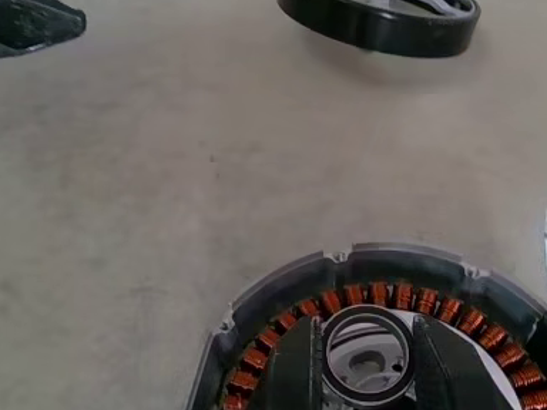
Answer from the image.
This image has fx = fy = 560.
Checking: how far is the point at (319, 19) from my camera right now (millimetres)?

218 mm

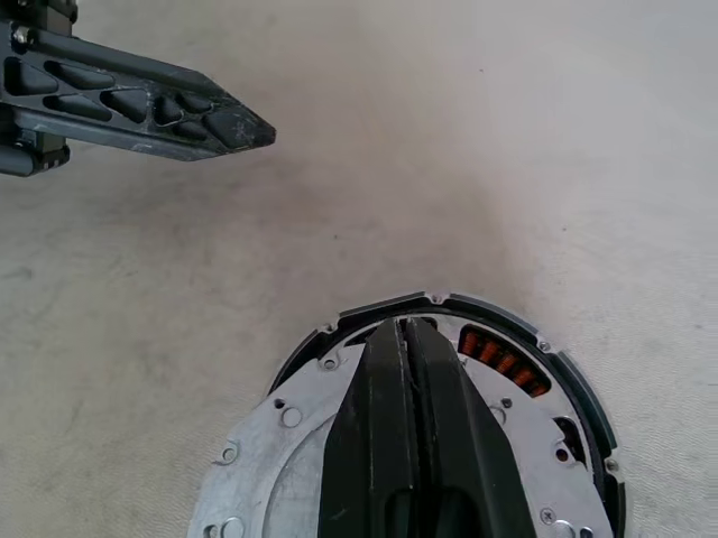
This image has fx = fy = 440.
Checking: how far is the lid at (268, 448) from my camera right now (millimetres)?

89 mm

